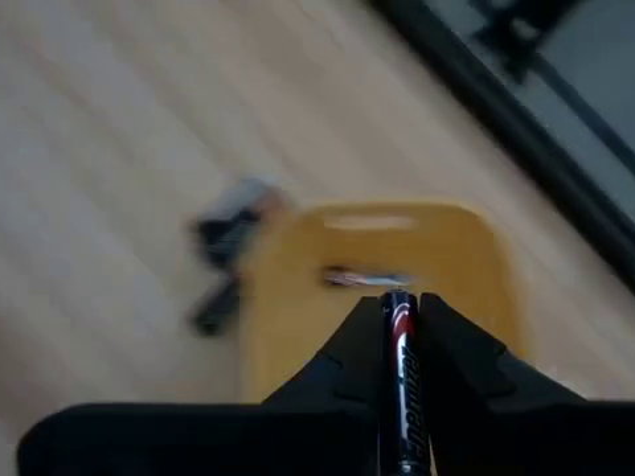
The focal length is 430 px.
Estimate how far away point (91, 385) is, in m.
0.18
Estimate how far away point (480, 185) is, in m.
0.24
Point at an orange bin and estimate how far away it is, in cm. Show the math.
Pixel: (422, 239)
Endpoints: (244, 310), (510, 267)
Size in pixels = √((510 - 244)² + (310 - 267)²) = 269 px
Actual size ≈ 10.6 cm
Distance = focal length × actual size / size in pixels = 430 × 10.6 / 269 = 16.9 cm
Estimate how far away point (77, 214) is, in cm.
19.4
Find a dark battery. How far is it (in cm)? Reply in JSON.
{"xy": [405, 443], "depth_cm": 6.9}
